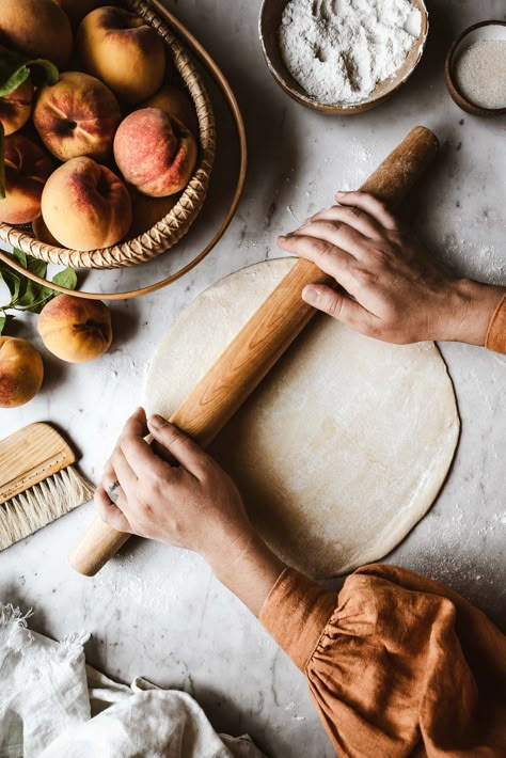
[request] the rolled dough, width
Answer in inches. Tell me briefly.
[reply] The width of the rolled dough is 10.7 inches.
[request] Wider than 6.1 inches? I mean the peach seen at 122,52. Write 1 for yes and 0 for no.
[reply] 0
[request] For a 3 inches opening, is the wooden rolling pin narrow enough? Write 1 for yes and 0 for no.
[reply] 1
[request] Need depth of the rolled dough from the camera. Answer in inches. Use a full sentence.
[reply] From the look of it, the rolled dough is 30.7 inches from the camera.
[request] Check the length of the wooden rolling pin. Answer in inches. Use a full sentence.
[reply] The maximum extent of the wooden rolling pin is roughly 18.3 inches.
